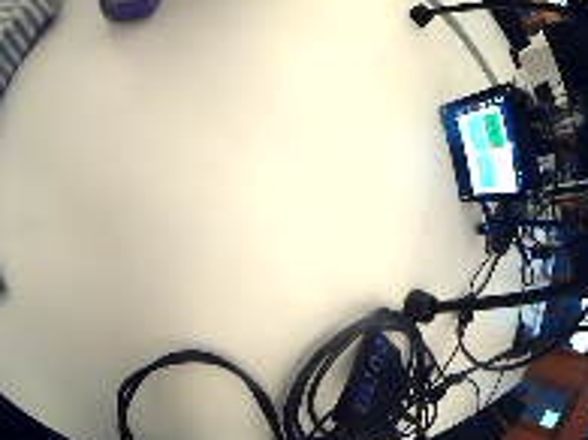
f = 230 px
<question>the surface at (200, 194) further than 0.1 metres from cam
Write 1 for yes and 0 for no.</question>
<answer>1</answer>
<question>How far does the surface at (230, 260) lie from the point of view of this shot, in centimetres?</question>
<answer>around 15.7 centimetres</answer>
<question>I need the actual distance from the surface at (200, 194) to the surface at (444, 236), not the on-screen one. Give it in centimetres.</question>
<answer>around 26.9 centimetres</answer>
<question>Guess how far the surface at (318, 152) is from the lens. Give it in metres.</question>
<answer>around 0.186 metres</answer>
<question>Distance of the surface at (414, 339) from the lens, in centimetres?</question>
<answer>around 19.9 centimetres</answer>
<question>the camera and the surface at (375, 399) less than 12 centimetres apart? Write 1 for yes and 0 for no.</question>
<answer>0</answer>
